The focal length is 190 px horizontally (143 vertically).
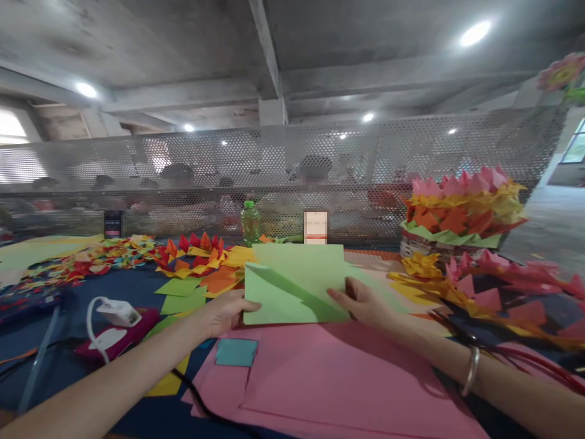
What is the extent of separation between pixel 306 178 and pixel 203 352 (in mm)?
1222

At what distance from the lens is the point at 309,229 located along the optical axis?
0.65 m

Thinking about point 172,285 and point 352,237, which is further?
point 352,237

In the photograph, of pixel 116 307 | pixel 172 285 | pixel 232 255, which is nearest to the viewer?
pixel 116 307

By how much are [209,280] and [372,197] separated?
7.974 feet

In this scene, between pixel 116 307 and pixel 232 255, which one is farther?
pixel 232 255

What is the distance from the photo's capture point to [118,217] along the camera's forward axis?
68.5cm

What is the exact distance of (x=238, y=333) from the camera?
0.986 feet

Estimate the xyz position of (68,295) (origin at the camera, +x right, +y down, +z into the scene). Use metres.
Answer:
(-0.512, 0.231, 0.377)

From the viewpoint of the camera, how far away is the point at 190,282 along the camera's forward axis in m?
0.43

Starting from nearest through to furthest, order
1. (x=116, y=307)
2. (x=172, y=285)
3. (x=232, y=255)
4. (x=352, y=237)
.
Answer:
(x=116, y=307)
(x=172, y=285)
(x=232, y=255)
(x=352, y=237)

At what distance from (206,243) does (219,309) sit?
15.29 inches

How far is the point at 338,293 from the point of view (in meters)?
0.34

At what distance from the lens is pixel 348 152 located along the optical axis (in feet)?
23.66

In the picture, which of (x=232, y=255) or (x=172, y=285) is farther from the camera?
(x=232, y=255)

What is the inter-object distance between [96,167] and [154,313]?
6219mm

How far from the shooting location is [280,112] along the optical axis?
3818mm

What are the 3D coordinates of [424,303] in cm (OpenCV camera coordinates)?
(25.1, 21.5, 40.0)

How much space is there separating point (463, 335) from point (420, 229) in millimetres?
257

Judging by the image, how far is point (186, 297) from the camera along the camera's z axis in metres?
0.38

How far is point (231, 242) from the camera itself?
71.1cm

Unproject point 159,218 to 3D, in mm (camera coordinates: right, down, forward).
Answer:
(-679, -7, 896)

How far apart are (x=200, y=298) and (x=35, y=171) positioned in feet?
18.72
